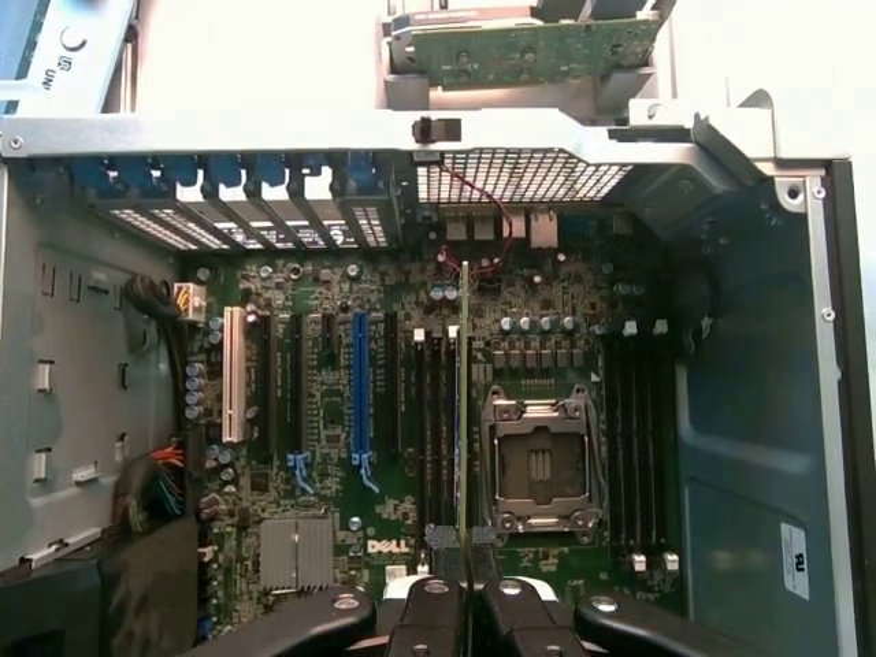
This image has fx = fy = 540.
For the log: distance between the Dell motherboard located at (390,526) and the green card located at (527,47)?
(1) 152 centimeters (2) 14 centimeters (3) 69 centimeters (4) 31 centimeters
(4) 31 centimeters
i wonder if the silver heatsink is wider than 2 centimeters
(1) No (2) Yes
(2) Yes
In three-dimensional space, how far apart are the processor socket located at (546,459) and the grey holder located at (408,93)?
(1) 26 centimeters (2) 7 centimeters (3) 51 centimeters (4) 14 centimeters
(1) 26 centimeters
